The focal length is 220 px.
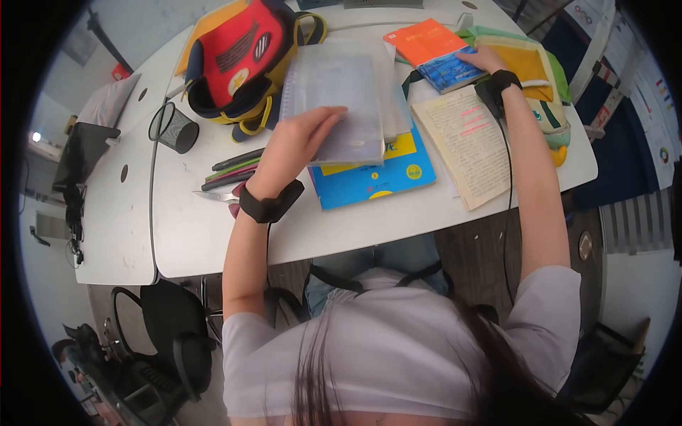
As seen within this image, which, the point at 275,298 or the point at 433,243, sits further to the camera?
the point at 433,243

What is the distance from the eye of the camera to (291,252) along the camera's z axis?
1.077 ft

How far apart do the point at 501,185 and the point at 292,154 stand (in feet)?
1.101

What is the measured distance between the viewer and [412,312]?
227 mm

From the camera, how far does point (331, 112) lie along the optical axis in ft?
0.795

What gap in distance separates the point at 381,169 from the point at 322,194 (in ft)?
0.315

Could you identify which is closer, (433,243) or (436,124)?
(436,124)

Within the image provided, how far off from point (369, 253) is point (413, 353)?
42.7 centimetres

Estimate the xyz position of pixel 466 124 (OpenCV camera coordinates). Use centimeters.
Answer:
(20.0, -15.5, 33.7)

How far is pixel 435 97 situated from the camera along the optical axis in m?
0.345

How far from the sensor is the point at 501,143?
0.325 m

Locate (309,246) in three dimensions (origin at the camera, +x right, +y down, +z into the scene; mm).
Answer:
(-69, 55, 326)

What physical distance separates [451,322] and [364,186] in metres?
0.219

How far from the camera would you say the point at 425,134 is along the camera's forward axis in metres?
0.345

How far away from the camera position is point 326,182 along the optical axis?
328 millimetres

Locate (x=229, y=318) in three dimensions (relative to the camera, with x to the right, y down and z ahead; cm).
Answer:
(-17.5, 15.1, 24.1)

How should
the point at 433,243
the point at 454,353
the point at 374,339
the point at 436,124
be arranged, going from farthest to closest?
the point at 433,243, the point at 436,124, the point at 374,339, the point at 454,353

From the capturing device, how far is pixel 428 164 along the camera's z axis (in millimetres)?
320

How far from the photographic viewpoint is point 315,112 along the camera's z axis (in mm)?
229

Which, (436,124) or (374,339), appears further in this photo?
(436,124)

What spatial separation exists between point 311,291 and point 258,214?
34.8 cm

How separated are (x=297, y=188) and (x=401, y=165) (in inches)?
6.21

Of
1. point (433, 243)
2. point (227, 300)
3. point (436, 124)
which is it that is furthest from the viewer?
point (433, 243)
